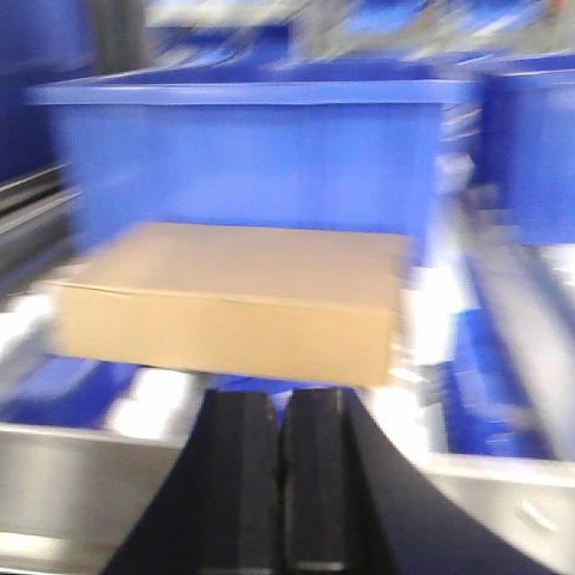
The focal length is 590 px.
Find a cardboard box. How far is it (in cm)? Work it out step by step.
Location: (266, 302)
Endpoints: (55, 281), (398, 312)
Size in the image = √((398 - 55)² + (312 - 281)²) = 344 px
Physical size ≈ 22.4 cm
Depth = focal length · physical size / size in the image = 590 · 22.4 / 344 = 38.4 cm
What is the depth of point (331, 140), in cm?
46.8
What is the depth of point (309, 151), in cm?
47.5
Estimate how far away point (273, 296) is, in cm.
36.6
